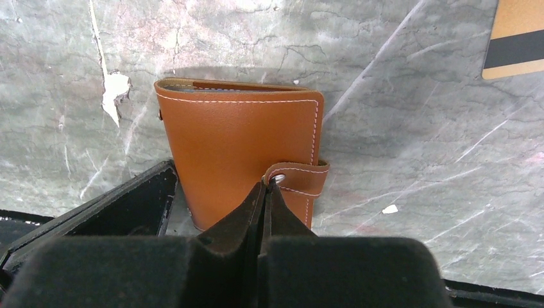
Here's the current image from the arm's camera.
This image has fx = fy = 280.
How far off is the card holder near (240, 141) from the hand's fingertips? Answer in millimetres.
The card holder lies roughly 30 mm from the fingertips.
How far off is the gold-orange credit card from the hand's fingertips? Answer in millimetres.
The gold-orange credit card lies roughly 128 mm from the fingertips.
How far off is the snap strap from the hand's fingertips? Answer in millimetres.
The snap strap lies roughly 20 mm from the fingertips.
